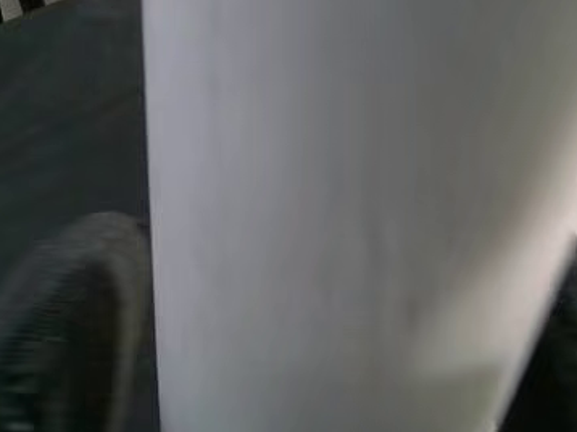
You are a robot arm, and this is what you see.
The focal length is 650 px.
[request] What is the depth value of the point at x=539, y=150, in meters? No need to be exact. Return JSON.
[reply] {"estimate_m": 0.06}
[request] Depth of the point at x=493, y=405 from the viewer, in meters? No need to be exact. Return JSON.
[reply] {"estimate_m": 0.07}
[request] How far from the camera would you say the point at x=210, y=363 is, in meters? No need to be exact. Return JSON.
[reply] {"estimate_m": 0.07}
[request] What's the distance to the point at x=511, y=202 from the camera position, in meters? No need to be exact. Return JSON.
[reply] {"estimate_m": 0.06}
